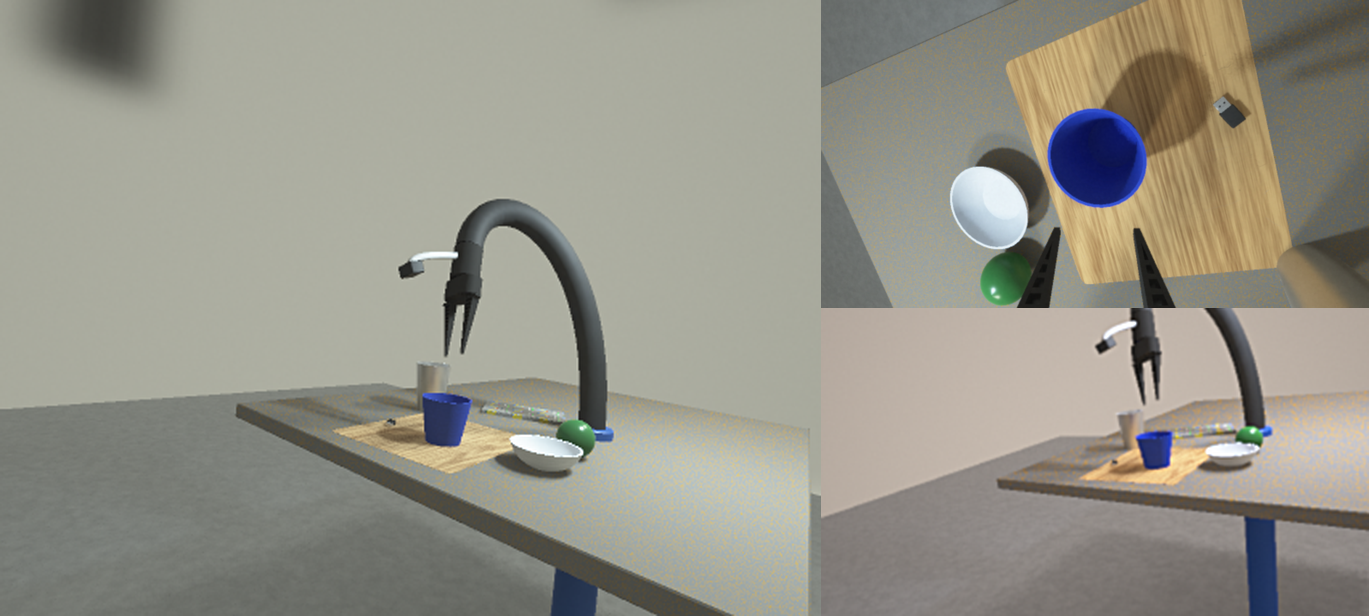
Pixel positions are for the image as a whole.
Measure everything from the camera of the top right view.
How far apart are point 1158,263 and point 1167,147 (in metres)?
0.151

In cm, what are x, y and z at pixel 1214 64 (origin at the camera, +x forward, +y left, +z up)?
(25.8, -11.9, 8.9)

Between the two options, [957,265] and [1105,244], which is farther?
[957,265]

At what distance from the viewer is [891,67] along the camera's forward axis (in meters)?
0.364

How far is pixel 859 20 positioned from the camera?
1.501 m

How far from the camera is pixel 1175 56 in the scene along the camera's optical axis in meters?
0.265

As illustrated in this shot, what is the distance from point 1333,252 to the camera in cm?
27.1

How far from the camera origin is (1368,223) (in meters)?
0.256

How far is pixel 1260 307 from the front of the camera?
0.306m

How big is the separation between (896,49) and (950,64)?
1563 millimetres

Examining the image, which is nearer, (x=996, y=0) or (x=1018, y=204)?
(x=1018, y=204)

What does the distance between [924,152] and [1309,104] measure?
1.571 feet

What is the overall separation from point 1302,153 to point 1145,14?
21.0cm

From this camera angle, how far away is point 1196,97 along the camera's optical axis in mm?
270

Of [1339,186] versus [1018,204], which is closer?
[1339,186]

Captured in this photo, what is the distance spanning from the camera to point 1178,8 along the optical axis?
254mm

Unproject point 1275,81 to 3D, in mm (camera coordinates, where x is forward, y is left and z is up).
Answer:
(248, -173, 70)

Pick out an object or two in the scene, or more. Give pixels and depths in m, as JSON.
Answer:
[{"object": "bowl", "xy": [989, 207], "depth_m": 0.372}, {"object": "cup", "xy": [1097, 157], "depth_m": 0.310}, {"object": "ball", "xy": [1005, 278], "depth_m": 0.327}, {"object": "USB stick", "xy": [1229, 112], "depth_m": 0.257}]
